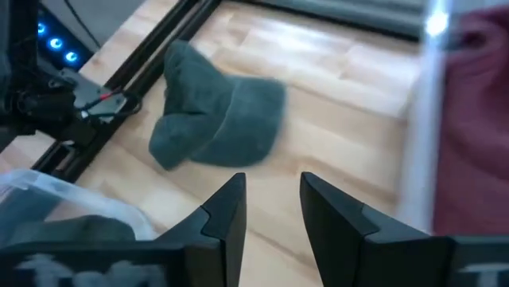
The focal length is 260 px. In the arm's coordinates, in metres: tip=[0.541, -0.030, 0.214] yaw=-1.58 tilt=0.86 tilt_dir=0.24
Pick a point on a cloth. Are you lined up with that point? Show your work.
Cloth: at (472, 179)
Where the gripper would land, going straight down: (315, 240)
Error right in the image ≈ 0.131 m
Error up in the image ≈ 0.032 m
Image right, in the arm's axes = (cos(yaw), sin(yaw)) = (cos(-1.58), sin(-1.58)) = (-0.009, -1.000)
Image up, in the arm's axes = (-sin(yaw), cos(yaw)) = (1.000, -0.009)
Move = error right × image right + error up × image up = 0.131 × (-0.009, -1.000) + 0.032 × (1.000, -0.009) = (0.031, -0.131) m
Target = tip + move = (0.541, -0.030) + (0.031, -0.131) = (0.572, -0.161) m
Distance to move = √(0.031² + (-0.131)²) = 0.135 m
Lined up (within 0.02 m)? 0.135 ≥ 0.02, so no
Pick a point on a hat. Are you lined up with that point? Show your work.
Hat: at (216, 128)
Where the gripper would land, going straight down: (315, 240)
Error right in the image ≈ -0.111 m
Error up in the image ≈ 0.137 m
Image right, in the arm's axes = (cos(yaw), sin(yaw)) = (cos(-1.58), sin(-1.58)) = (-0.009, -1.000)
Image up, in the arm's axes = (-sin(yaw), cos(yaw)) = (1.000, -0.009)
Move = error right × image right + error up × image up = -0.111 × (-0.009, -1.000) + 0.137 × (1.000, -0.009) = (0.138, 0.110) m
Target = tip + move = (0.541, -0.030) + (0.138, 0.110) = (0.679, 0.080) m
Distance to move = √(0.138² + 0.110²) = 0.176 m
Lined up (within 0.02 m)? 0.176 ≥ 0.02, so no
